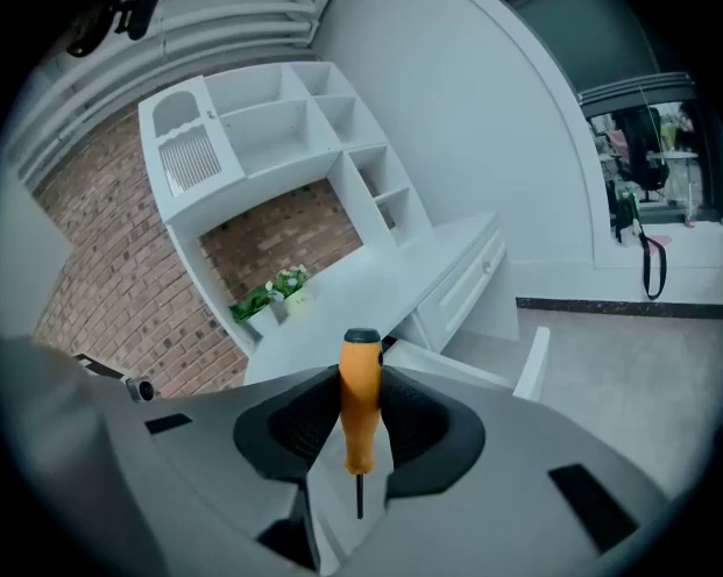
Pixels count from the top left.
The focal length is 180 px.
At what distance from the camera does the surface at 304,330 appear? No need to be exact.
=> 47 cm.
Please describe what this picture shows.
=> The picture shows a gripper holding a screwdriver with an orange handle in front of a white desk with shelves, with a brick-patterned wall behind it and a window to the right.
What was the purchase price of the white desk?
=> The purchase price of the desk cannot be determined from the photo.
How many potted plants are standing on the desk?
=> There are two potted plants on the desk.
